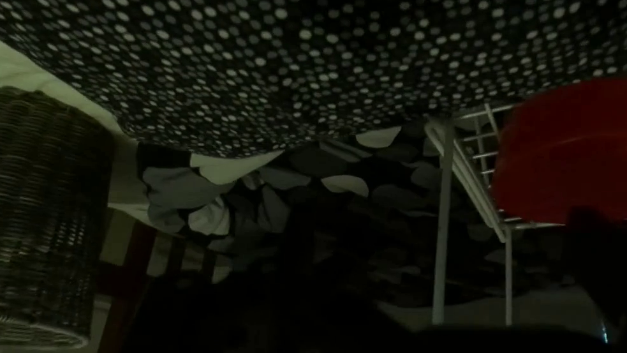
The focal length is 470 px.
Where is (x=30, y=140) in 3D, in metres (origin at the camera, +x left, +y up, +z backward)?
(0.339, 0.044, -0.593)

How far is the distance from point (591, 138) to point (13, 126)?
2.052 feet

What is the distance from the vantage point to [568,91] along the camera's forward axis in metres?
0.234

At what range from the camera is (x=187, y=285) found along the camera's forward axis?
10.8cm

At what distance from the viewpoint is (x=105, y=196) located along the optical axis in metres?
0.677

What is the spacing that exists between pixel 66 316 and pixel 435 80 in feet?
1.690

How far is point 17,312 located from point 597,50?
0.580 metres

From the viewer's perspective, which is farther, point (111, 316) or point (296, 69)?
point (111, 316)

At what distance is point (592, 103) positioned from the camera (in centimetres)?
22.1

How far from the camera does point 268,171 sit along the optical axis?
698 millimetres

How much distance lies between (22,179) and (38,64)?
38.1cm

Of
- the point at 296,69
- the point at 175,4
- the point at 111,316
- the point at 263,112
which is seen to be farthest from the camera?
the point at 111,316

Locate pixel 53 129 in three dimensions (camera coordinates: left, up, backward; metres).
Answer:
(0.324, 0.060, -0.614)

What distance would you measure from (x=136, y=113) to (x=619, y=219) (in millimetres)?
302

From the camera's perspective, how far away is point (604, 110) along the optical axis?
21.5cm

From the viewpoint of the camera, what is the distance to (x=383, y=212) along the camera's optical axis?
759 mm

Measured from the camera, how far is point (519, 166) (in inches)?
10.36

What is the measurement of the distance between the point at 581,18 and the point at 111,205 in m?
0.726

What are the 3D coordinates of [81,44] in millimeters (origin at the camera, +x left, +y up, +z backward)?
(103, 59, -217)

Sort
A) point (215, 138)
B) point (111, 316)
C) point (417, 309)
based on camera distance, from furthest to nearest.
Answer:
point (417, 309) > point (111, 316) > point (215, 138)

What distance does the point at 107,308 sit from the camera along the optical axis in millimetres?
1015

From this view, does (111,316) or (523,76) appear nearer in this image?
(523,76)

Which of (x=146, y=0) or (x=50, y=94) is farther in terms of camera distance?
(x=50, y=94)
